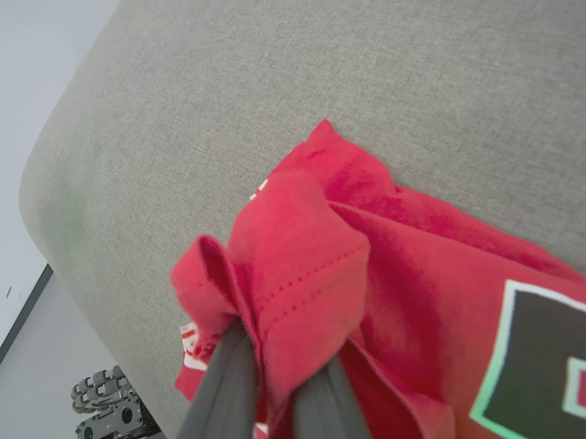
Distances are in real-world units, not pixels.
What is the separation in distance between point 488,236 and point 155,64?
32.5cm

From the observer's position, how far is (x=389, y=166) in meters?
0.173

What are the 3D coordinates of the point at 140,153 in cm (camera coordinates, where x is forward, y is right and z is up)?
(26.7, -14.1, 6.1)

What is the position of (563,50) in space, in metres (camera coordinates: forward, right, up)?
(0.160, 0.141, 0.088)

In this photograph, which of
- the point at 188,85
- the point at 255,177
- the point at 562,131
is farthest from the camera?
the point at 188,85

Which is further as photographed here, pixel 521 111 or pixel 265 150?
pixel 265 150

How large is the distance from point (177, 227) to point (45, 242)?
23.0 centimetres

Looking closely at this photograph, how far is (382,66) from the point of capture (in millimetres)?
195

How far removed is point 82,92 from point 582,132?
1.503ft

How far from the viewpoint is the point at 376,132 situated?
0.183 m

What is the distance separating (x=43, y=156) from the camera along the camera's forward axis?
345 millimetres

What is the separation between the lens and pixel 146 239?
0.241 m

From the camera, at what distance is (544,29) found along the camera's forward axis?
167 millimetres

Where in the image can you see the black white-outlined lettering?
(567, 366)

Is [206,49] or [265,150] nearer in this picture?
[265,150]

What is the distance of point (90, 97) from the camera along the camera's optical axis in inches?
13.10

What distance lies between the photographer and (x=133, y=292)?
240 millimetres

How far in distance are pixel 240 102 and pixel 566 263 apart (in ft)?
0.710
